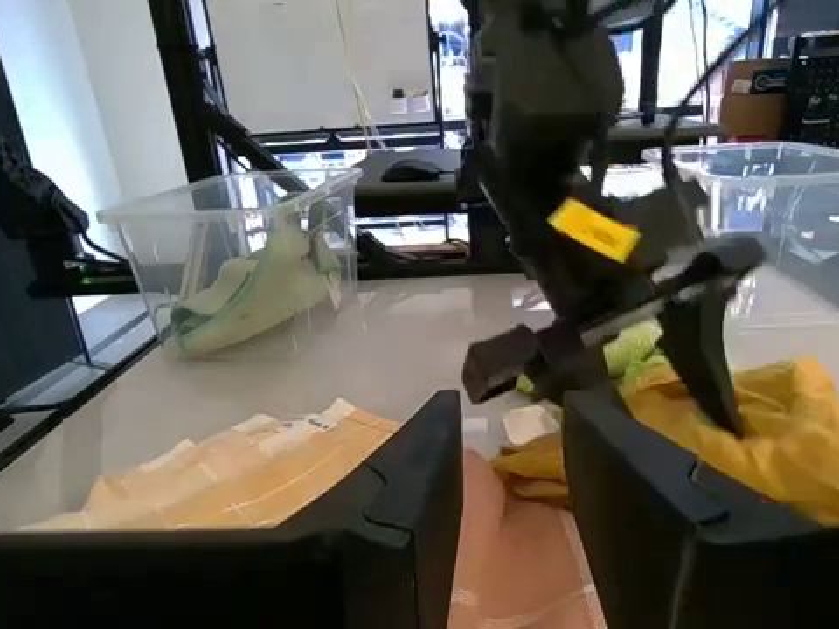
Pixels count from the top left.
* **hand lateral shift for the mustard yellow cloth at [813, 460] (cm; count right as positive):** 15.3
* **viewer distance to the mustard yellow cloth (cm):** 26.4
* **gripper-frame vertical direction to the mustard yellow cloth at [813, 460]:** down
